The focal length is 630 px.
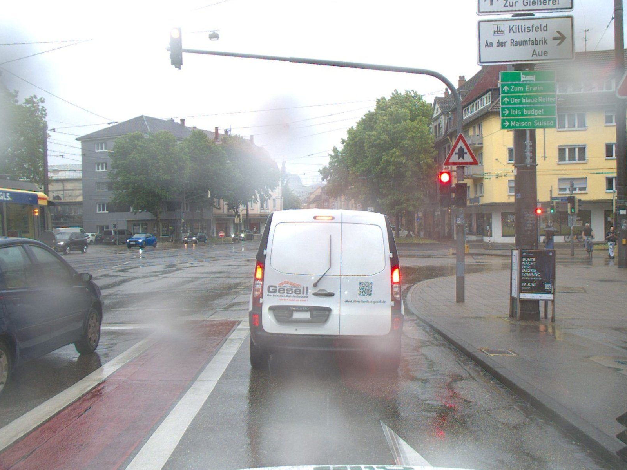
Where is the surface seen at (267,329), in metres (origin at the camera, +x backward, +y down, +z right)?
(-6.86, 0.98, -0.49)

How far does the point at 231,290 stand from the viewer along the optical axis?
6.83 m

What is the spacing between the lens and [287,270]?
687 cm

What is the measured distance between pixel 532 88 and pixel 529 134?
800mm

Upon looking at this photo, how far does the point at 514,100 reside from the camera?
37.4ft

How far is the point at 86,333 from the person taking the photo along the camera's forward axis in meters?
7.92

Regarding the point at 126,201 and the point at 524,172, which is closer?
the point at 524,172

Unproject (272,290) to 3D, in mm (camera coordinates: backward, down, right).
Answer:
(-6877, 571, -446)

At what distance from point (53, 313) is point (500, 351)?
17.3 feet

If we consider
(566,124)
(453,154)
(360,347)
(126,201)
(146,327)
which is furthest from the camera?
(126,201)

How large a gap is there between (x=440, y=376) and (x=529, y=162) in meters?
6.10

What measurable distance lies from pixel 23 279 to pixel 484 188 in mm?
8481

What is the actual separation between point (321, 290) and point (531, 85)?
266 inches

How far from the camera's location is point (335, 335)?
6770 mm

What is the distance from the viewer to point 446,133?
39.0 feet

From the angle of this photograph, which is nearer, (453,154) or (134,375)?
(134,375)

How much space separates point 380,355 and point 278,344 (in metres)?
1.10

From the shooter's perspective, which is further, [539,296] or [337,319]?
[539,296]

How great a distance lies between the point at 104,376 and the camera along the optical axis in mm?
6883

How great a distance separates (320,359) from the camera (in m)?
6.74

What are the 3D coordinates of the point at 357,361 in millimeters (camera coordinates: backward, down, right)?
(-6724, 1284, 472)

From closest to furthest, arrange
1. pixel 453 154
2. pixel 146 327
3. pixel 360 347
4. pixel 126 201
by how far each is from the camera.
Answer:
pixel 360 347, pixel 146 327, pixel 453 154, pixel 126 201

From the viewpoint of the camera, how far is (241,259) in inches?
269
